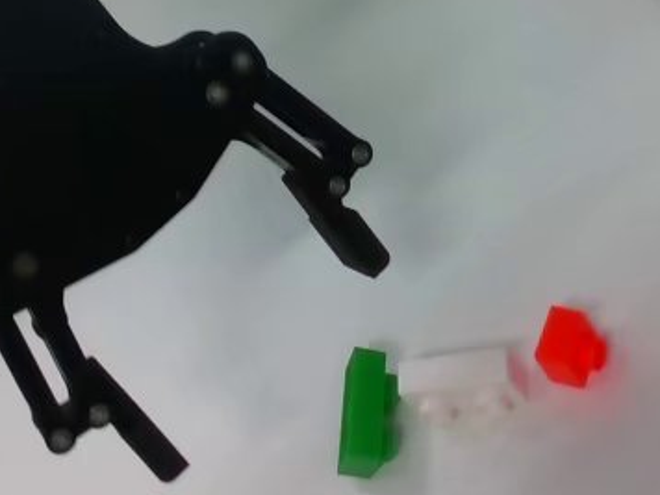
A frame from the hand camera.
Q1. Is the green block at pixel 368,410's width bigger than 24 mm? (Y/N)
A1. N.

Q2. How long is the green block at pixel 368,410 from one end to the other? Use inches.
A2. 1.4 in.

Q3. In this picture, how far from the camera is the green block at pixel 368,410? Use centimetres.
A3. 30.8 cm.

